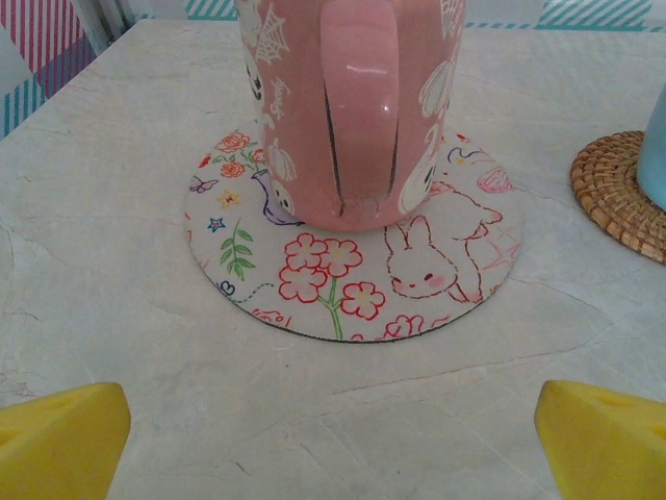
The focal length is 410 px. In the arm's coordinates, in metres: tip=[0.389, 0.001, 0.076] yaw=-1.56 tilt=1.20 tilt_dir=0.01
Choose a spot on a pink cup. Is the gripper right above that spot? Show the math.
Pink cup: at (349, 104)
Where the gripper would land: (332, 474)
Gap right in the image ≈ 0.006 m
Gap up in the image ≈ 0.057 m
Image right, in the arm's axes = (cos(yaw), sin(yaw)) = (cos(-1.56), sin(-1.56)) = (0.011, -1.000)
Image up, in the arm's axes = (-sin(yaw), cos(yaw)) = (1.000, 0.011)
Move = gap right * image right + gap up * image up = 0.006 * (0.011, -1.000) + 0.057 * (1.000, 0.011) = (0.057, -0.005) m
Target = tip + move = (0.389, 0.001) + (0.057, -0.005) = (0.446, -0.004) m
Distance to move = sqrt(0.057^2 + (-0.005)^2) = 0.057 m
Lined up (within 0.02 m)? 0.057 >= 0.02, so no
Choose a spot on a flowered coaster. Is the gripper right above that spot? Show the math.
Flowered coaster: at (343, 286)
Where the gripper would land: (332, 474)
Gap right in the image ≈ 0.006 m
Gap up in the image ≈ 0.074 m
Image right, in the arm's axes = (cos(yaw), sin(yaw)) = (cos(-1.56), sin(-1.56)) = (0.011, -1.000)
Image up, in the arm's axes = (-sin(yaw), cos(yaw)) = (1.000, 0.011)
Move = gap right * image right + gap up * image up = 0.006 * (0.011, -1.000) + 0.074 * (1.000, 0.011) = (0.074, -0.005) m
Target = tip + move = (0.389, 0.001) + (0.074, -0.005) = (0.463, -0.004) m
Distance to move = sqrt(0.074^2 + (-0.005)^2) = 0.074 m
Lined up (within 0.02 m)? 0.074 >= 0.02, so no
